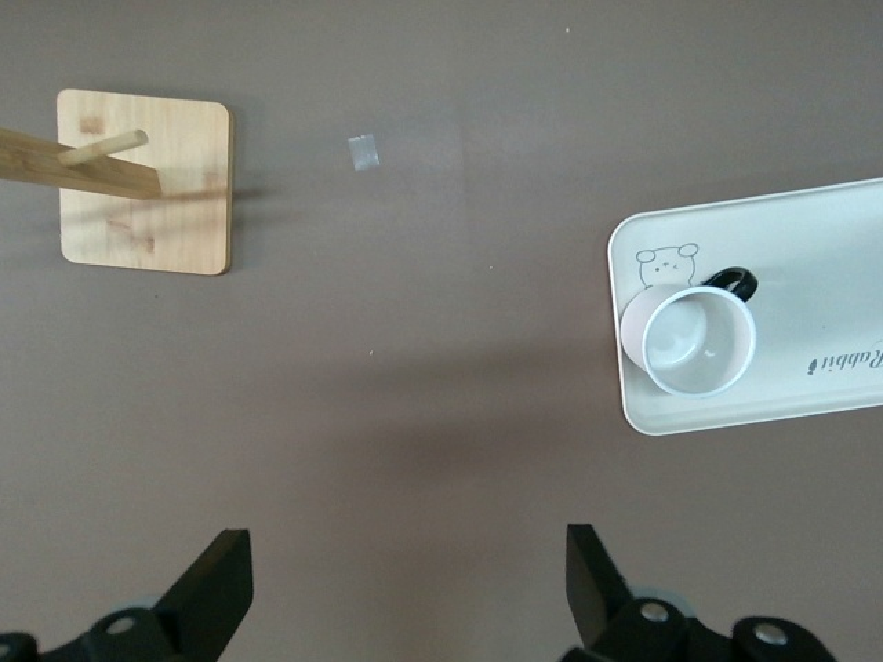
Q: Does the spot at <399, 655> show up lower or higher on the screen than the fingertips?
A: In the photo, the spot at <399, 655> appears lower than the fingertips.
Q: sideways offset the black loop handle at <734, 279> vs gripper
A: 27.9 centimetres right, approximately.
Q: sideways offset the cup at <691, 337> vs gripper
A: 25.3 centimetres right, approximately.
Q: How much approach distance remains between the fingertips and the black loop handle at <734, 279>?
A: Approximately 34.1 centimetres.
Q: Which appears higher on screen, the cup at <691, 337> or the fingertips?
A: The cup at <691, 337> is higher in the camera image.
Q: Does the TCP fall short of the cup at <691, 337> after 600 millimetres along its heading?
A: No.
